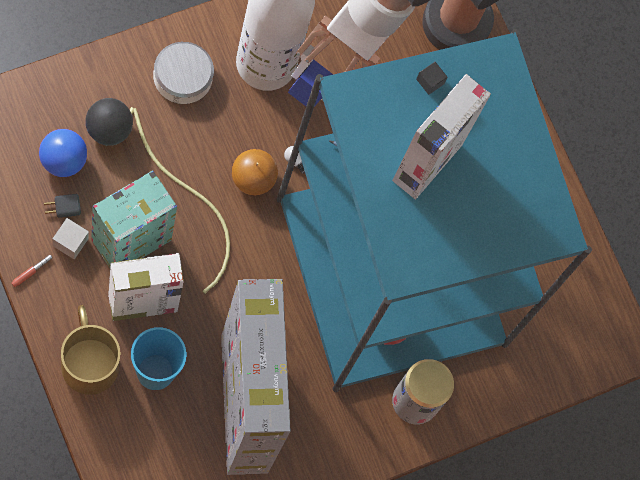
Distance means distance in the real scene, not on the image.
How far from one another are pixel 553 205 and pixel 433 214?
14.6 cm

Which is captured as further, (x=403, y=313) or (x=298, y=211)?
(x=298, y=211)

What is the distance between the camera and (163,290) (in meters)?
2.681

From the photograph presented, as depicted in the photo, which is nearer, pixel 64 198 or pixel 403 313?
pixel 403 313

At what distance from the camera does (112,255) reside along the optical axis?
274.2cm

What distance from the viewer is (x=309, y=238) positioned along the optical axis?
2843 mm

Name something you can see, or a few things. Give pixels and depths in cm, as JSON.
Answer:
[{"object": "block", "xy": [431, 78], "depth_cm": 240.7}]

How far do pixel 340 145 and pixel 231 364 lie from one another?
0.398 m

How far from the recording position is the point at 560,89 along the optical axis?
146.09 inches

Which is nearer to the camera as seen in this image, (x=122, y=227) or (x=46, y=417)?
(x=122, y=227)

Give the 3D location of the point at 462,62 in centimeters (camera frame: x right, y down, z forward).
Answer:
(17.2, -21.4, 244.4)

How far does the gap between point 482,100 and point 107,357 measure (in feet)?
2.551

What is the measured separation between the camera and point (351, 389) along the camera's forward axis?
2.806 metres

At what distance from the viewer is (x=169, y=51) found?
2879mm

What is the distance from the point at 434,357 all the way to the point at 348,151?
0.514m

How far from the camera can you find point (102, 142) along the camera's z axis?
9.276 ft

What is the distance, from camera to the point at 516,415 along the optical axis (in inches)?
111.15

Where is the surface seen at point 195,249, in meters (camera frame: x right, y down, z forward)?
(-0.175, 0.013, 2.837)
